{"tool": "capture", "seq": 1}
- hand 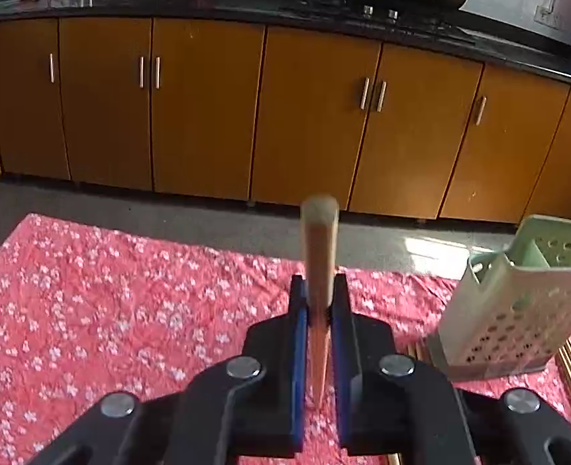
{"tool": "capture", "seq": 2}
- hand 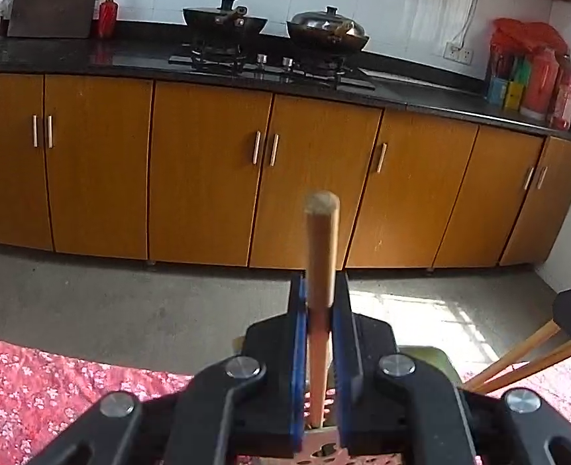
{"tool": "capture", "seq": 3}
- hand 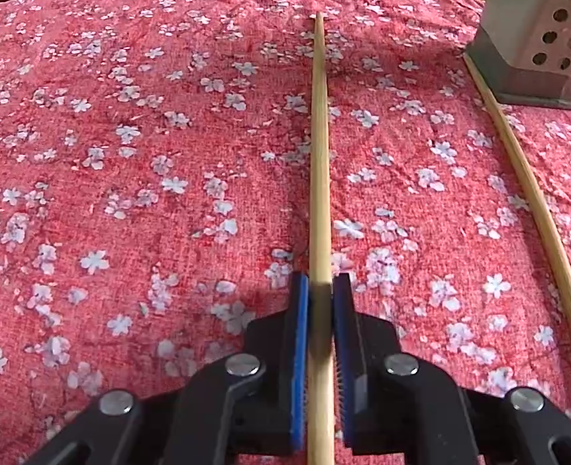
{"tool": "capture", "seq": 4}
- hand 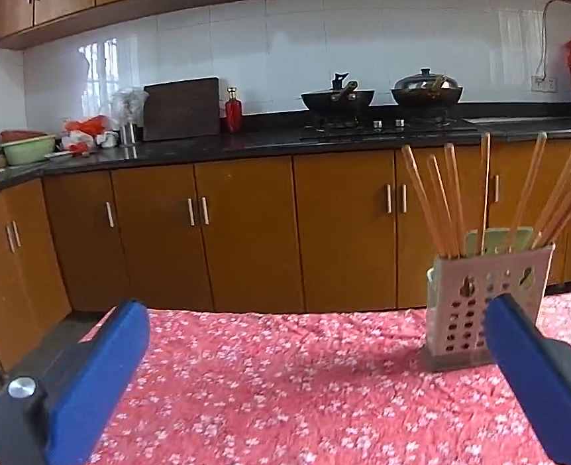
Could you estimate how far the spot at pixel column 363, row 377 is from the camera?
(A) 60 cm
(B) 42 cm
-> B
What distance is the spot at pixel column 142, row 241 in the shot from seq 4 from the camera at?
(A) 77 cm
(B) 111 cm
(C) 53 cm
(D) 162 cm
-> D
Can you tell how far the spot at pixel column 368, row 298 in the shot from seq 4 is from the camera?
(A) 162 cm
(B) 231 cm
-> A
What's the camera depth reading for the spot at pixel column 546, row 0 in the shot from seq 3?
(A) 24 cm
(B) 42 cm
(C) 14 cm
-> C
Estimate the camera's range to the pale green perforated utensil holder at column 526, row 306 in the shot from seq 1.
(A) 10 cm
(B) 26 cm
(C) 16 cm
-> B
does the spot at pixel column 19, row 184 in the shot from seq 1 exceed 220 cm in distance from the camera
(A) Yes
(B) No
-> B
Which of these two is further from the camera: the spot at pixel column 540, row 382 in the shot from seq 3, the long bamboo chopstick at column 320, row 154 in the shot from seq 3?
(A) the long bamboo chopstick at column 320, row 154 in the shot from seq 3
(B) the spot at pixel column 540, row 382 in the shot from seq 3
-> A
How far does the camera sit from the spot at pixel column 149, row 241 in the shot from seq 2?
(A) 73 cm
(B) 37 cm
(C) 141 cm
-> C
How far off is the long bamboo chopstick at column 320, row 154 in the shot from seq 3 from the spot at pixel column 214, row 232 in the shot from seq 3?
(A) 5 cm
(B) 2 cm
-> A
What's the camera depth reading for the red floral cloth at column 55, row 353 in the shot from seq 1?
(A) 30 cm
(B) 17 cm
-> A
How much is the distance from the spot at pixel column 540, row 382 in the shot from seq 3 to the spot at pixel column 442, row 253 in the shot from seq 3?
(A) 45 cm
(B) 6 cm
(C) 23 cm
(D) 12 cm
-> B
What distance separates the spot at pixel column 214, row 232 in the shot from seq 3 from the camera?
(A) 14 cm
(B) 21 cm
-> A
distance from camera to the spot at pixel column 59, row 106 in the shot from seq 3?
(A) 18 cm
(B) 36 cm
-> A
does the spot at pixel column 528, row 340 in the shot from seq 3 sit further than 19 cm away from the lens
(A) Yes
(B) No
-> B
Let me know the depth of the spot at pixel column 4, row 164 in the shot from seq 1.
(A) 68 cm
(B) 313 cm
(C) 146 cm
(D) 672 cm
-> C
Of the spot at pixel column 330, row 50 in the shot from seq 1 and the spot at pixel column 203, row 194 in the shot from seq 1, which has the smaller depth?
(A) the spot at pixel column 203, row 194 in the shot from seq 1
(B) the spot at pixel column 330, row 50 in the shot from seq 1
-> B
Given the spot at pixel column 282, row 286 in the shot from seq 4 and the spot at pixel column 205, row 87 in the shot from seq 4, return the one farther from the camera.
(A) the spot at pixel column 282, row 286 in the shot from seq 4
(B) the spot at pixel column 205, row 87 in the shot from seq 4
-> B
